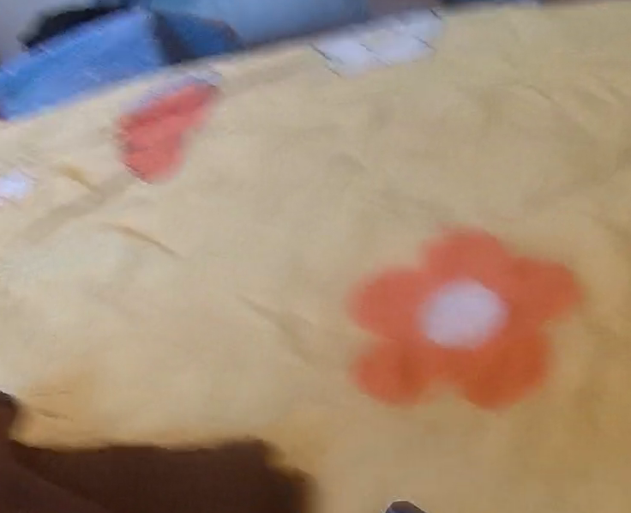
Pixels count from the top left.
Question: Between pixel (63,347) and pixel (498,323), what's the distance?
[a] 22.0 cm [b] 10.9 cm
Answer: [a]

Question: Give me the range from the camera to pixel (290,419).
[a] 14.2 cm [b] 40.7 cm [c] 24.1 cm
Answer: [c]

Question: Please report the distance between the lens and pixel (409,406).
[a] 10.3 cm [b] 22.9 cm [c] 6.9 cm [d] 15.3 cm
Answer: [b]

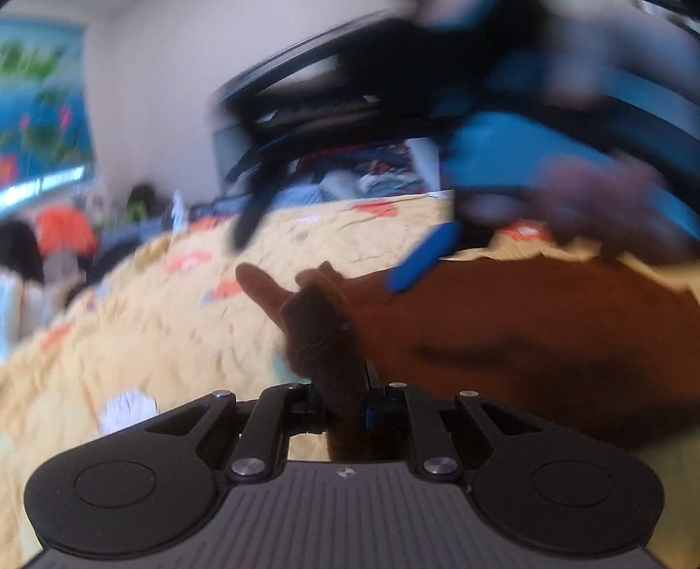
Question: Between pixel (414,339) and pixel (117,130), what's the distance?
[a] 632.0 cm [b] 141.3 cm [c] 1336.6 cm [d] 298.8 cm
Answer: [d]

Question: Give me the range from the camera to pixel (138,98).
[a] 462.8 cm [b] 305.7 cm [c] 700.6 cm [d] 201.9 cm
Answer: [d]

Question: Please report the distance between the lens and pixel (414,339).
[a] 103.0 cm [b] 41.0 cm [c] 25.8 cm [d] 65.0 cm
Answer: [c]

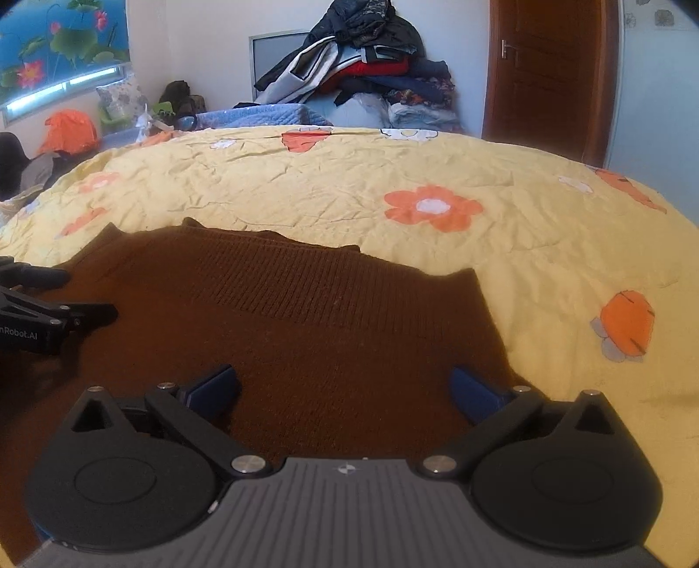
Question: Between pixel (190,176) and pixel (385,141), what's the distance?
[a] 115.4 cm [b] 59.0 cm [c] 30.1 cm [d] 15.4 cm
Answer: [c]

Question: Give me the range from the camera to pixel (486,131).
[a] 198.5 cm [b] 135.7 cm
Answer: [a]

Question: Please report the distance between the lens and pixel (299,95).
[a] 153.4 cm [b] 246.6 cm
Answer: [a]

